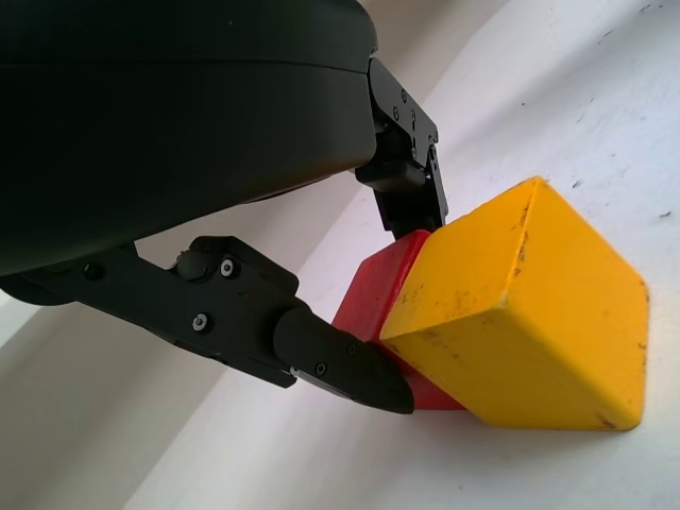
[INFO] depth reading for the surface at (544, 202): 4.0 in
[INFO] depth of the surface at (407, 336): 4.2 in
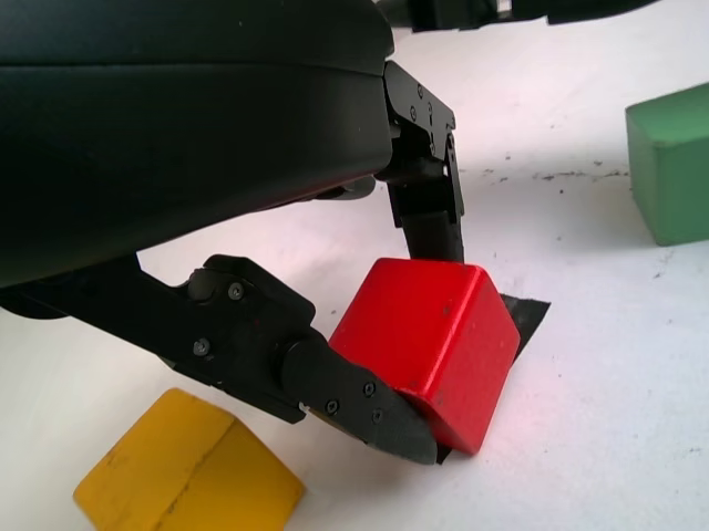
[INFO] depth reading for the surface at (271, 465): 5.7 in
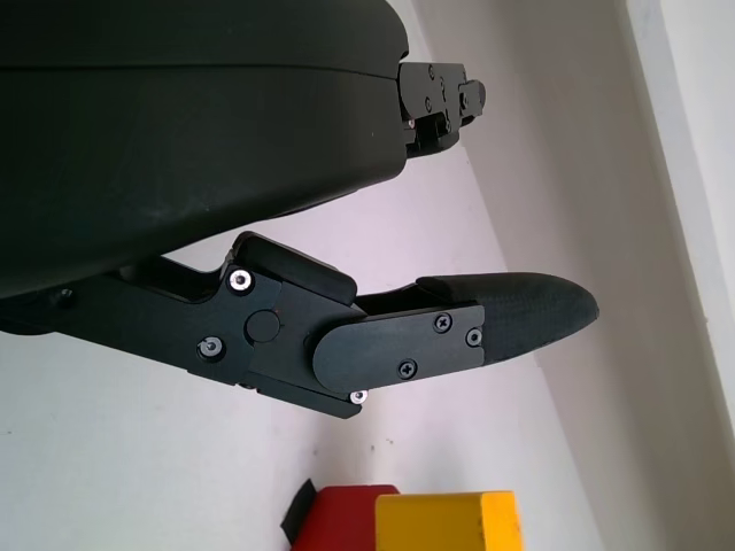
[INFO] depth reading for the surface at (279, 525): 8.5 in
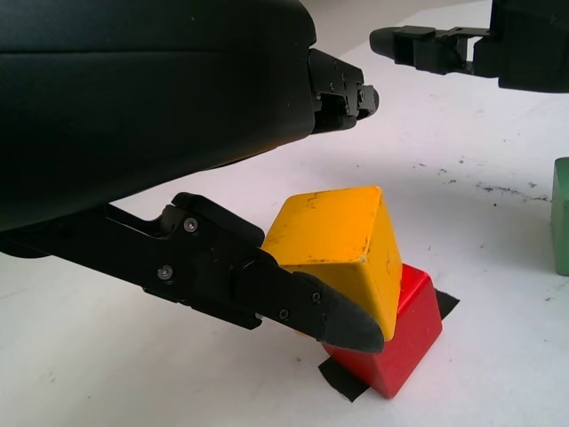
[INFO] depth reading for the surface at (356, 395): 7.4 in
